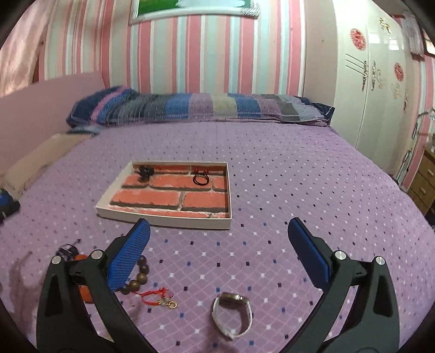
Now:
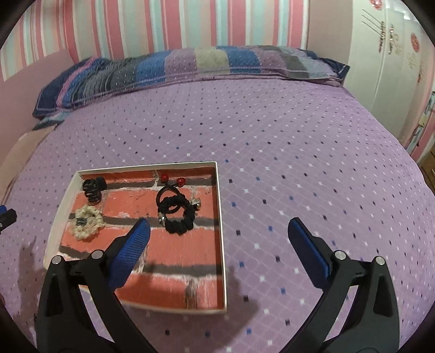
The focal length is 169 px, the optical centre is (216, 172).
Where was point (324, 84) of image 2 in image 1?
[312, 125]
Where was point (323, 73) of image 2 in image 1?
[311, 116]
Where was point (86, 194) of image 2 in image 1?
[142, 172]
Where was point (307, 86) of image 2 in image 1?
[297, 127]
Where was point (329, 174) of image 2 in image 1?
[298, 176]
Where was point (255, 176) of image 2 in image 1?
[249, 174]
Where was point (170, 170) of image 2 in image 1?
[199, 166]
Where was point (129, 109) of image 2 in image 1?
[162, 134]
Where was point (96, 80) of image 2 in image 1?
[130, 107]
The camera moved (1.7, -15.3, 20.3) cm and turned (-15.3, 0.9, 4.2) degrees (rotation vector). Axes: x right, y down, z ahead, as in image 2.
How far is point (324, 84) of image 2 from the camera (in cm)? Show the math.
In image 1: (312, 125)
Lens distortion: too large to triangulate
Depth ~ 78.2 cm
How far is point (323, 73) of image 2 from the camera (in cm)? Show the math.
In image 1: (311, 116)
Lens distortion: too large to triangulate
Depth ~ 76.0 cm
